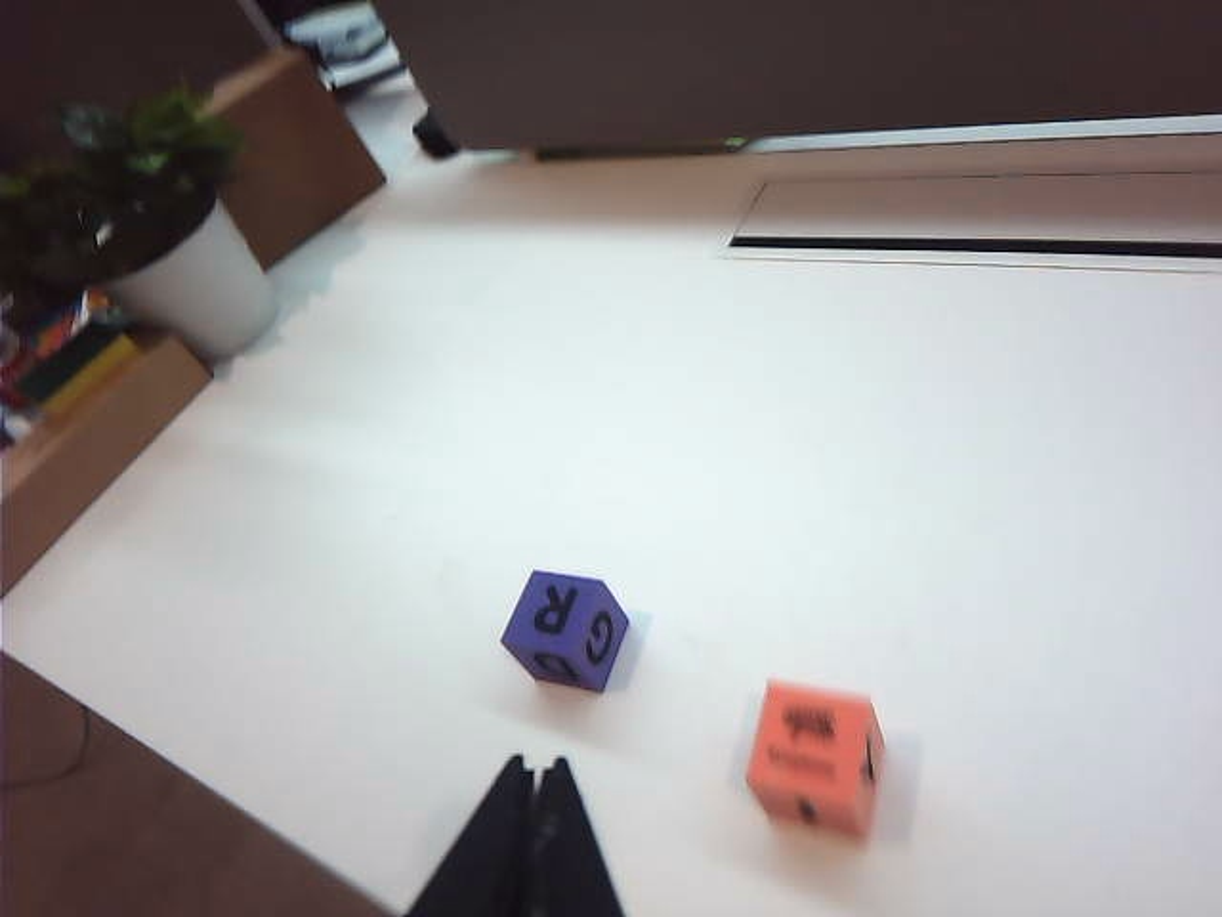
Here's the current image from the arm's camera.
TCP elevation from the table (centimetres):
36.4
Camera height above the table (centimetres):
45.1
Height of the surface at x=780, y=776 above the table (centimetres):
5.1
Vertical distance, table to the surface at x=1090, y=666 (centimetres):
0.0
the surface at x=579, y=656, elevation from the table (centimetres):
4.6
